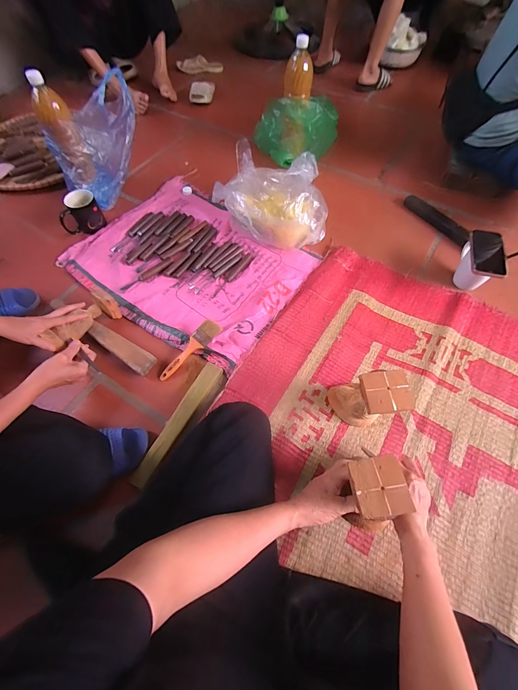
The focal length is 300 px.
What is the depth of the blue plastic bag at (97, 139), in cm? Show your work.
Opposite edges: (110, 69), (110, 209)
Actual size across the line of sight: about 42.3 cm
Apparent size = 209 - 69 = 140 px
Distance from the camera = focal length * actual size / apparent size = 300 * 42.3 / 140 = 90.6 cm
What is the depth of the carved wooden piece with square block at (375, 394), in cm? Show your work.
Opposite edges: (331, 410), (408, 383)
Actual size across the line of sight: about 15.8 cm
Apparent size = sqrt((408 - 331)^2 + (410 - 383)^2) = 82 px
Distance from the camera = focal length * actual size / apparent size = 300 * 15.8 / 82 = 57.8 cm
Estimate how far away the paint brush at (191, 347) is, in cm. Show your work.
Opposite edges: (159, 379), (218, 323)
Actual size across the line of sight: about 19.1 cm
Apparent size = sqrt((218 - 159)^2 + (379 - 323)^2) = 81 px
Distance from the camera = focal length * actual size / apparent size = 300 * 19.1 / 81 = 70.7 cm
